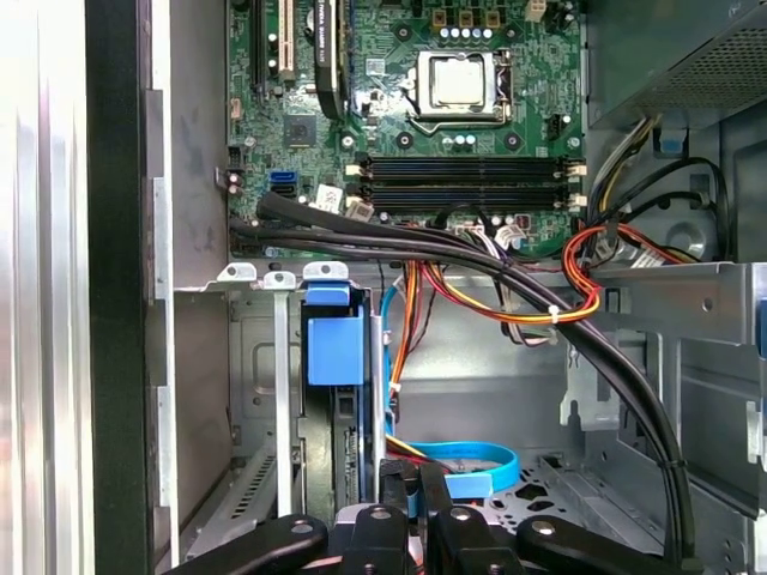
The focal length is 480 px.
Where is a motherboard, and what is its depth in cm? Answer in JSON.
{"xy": [379, 110], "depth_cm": 32.2}
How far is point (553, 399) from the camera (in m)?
0.34
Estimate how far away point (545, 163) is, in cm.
32.2
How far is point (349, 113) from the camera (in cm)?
31.9
